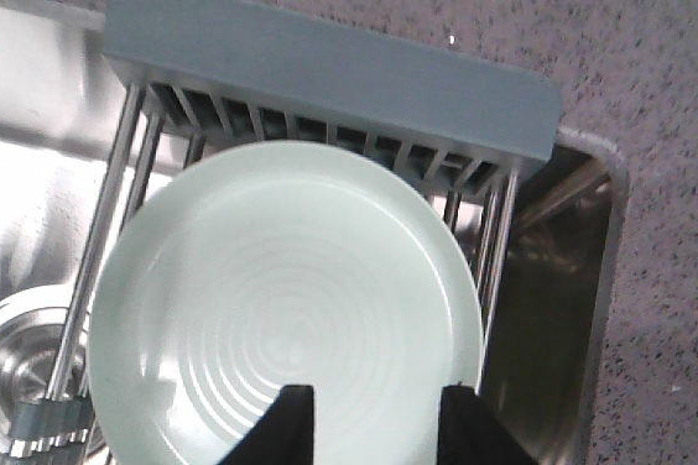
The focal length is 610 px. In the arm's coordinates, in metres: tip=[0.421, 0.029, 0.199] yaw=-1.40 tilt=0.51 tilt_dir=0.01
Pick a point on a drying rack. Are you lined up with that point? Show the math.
Drying rack: pixel (220, 74)
Spot straight below the gripper: (339, 389)
Error right in the picture ≈ -0.054 m
Error up in the picture ≈ 0.130 m
Picture right, in the arm's axes = (cos(yaw), sin(yaw)) = (cos(-1.40), sin(-1.40)) = (0.170, -0.985)
Picture up, in the arm's axes = (-sin(yaw), cos(yaw)) = (0.985, 0.170)
Move = error right * picture right + error up * picture up = -0.054 * (0.170, -0.985) + 0.130 * (0.985, 0.170) = (0.119, 0.075) m
Goal = tip + move = (0.421, 0.029) + (0.119, 0.075) = (0.540, 0.104) m
Length of the move = sqrt(0.119^2 + 0.075^2) = 0.141 m
Lined up (within 0.02 m)? 0.141 >= 0.02, so no
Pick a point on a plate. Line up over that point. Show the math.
Plate: pixel (286, 262)
Spot straight below the gripper: (339, 389)
Error right in the picture ≈ -0.027 m
Error up in the picture ≈ 0.060 m
Picture right, in the arm's axes = (cos(yaw), sin(yaw)) = (cos(-1.40), sin(-1.40)) = (0.170, -0.985)
Picture up, in the arm's axes = (-sin(yaw), cos(yaw)) = (0.985, 0.170)
Move = error right * picture right + error up * picture up = -0.027 * (0.170, -0.985) + 0.060 * (0.985, 0.170) = (0.055, 0.037) m
Goal = tip + move = (0.421, 0.029) + (0.055, 0.037) = (0.476, 0.066) m
Length of the move = sqrt(0.055^2 + 0.037^2) = 0.066 m
Already lined up (within 0.02 m)? 0.066 >= 0.02, so no
